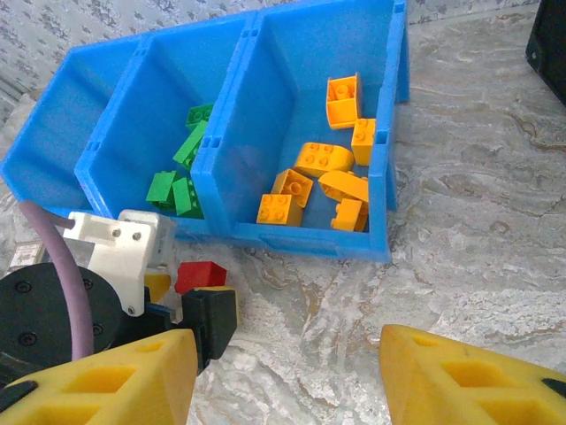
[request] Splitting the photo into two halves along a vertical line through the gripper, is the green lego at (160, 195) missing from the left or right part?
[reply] right
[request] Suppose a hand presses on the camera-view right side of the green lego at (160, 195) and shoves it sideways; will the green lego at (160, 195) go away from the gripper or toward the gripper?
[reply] away from the gripper
